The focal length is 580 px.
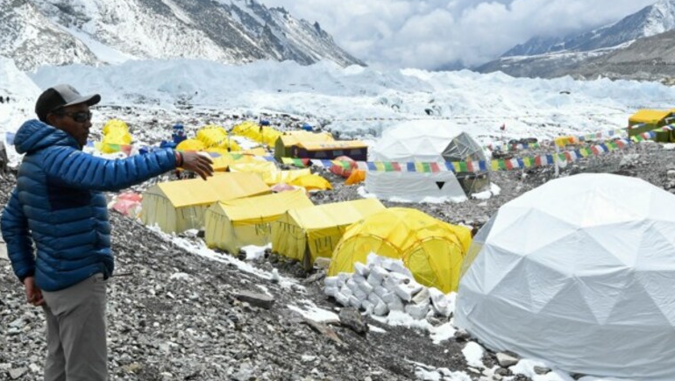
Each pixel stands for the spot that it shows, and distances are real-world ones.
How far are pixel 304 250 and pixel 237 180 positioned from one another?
259 inches

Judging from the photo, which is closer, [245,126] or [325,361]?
[325,361]

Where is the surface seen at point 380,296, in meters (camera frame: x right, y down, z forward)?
(0.84, 2.05, 11.16)

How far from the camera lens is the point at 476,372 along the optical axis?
9260mm

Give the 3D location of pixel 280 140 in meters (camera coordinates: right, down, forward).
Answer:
(-3.52, -3.12, 36.07)

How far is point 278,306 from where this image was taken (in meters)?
9.26

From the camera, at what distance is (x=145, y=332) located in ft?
20.4

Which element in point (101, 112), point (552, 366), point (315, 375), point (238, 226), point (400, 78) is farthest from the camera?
point (400, 78)

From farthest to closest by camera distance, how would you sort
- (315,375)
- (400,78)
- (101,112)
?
(400,78), (101,112), (315,375)

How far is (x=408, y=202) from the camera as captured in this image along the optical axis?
81.0ft

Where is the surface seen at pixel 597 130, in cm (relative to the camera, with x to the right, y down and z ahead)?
(2317, -531, 5140)

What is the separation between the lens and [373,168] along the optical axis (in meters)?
24.0

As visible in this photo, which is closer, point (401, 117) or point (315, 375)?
point (315, 375)

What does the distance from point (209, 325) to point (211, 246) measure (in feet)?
33.5

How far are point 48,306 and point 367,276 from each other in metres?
8.63

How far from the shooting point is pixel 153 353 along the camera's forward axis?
5.74m

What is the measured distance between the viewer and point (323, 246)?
15011 mm

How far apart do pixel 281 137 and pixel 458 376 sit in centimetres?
2887

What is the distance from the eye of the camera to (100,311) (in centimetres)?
335

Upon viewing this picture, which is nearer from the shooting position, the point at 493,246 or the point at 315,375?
the point at 315,375

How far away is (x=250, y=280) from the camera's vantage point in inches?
446

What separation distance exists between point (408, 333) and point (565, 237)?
127 inches

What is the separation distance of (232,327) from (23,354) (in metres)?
2.54
